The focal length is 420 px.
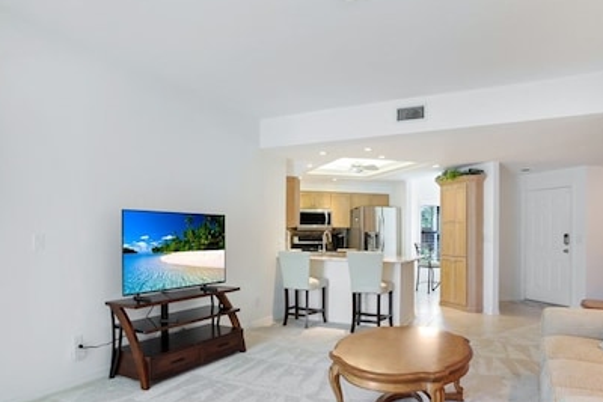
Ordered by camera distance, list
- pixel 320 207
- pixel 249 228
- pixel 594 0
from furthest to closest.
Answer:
pixel 320 207 → pixel 249 228 → pixel 594 0

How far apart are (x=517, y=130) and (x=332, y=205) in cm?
544

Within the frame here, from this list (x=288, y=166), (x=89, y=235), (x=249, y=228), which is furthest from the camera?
(x=288, y=166)

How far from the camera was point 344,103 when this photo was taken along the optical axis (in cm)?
475

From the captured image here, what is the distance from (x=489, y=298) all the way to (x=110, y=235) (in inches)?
214

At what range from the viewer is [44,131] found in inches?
117

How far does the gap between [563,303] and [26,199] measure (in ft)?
24.5

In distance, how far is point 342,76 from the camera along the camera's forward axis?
3.92 metres

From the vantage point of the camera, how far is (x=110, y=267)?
342cm

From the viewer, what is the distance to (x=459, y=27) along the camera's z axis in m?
3.05

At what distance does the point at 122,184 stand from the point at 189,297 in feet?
3.71

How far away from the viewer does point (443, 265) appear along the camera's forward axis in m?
7.02

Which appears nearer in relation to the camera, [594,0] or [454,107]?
[594,0]

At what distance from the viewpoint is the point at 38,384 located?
2769mm

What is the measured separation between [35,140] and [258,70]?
6.13ft

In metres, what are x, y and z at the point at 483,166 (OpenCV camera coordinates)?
(2.78, -0.50, 6.77)

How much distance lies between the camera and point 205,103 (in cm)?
456

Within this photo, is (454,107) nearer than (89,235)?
No

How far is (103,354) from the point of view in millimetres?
3264

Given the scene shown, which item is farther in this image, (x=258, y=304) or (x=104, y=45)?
(x=258, y=304)

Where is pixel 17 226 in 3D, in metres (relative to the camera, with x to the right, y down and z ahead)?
(-1.94, 0.18, 2.75)

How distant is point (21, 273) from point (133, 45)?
185cm

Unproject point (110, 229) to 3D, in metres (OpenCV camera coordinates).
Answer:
(-1.61, 0.25, 3.43)
